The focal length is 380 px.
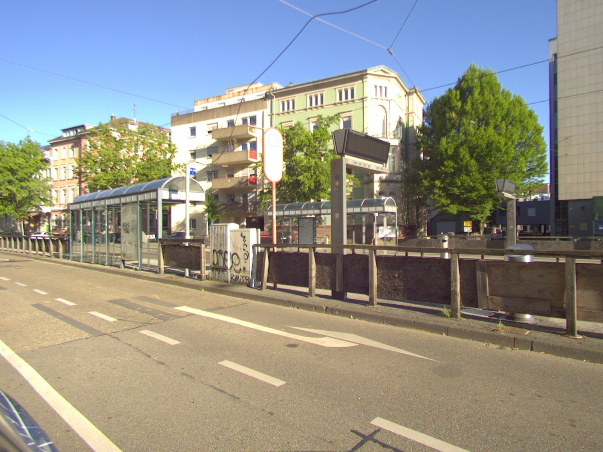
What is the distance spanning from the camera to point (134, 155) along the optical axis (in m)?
47.0

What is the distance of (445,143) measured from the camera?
2998cm

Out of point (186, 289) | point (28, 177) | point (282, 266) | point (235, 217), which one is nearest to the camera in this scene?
point (282, 266)

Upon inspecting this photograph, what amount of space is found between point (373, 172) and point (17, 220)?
65754mm

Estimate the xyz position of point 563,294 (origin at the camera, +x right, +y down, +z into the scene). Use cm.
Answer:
(326, 83, 458)

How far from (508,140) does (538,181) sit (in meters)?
7.40

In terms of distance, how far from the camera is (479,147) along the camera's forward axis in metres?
27.5

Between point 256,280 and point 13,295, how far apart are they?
19.1 feet

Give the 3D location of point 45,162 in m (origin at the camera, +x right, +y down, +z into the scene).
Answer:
(-41.54, -9.99, 62.40)

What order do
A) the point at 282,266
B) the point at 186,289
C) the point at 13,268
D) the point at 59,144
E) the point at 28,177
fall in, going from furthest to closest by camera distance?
the point at 59,144 > the point at 28,177 > the point at 13,268 > the point at 186,289 > the point at 282,266

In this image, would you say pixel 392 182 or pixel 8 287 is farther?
pixel 392 182

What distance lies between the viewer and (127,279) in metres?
11.6

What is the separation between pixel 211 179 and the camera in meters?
45.5

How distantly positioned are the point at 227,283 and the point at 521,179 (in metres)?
28.2

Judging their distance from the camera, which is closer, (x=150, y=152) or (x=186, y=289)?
(x=186, y=289)

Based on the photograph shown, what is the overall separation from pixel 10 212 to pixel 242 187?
3897cm

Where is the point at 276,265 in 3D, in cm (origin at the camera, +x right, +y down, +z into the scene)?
(-54, 84, 823)

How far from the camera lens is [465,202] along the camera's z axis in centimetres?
3197

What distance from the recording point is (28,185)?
5474 centimetres

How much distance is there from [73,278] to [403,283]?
10.8m

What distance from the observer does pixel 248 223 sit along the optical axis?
1811 inches

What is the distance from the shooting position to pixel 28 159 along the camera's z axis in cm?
5776

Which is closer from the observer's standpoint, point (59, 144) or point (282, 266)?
point (282, 266)
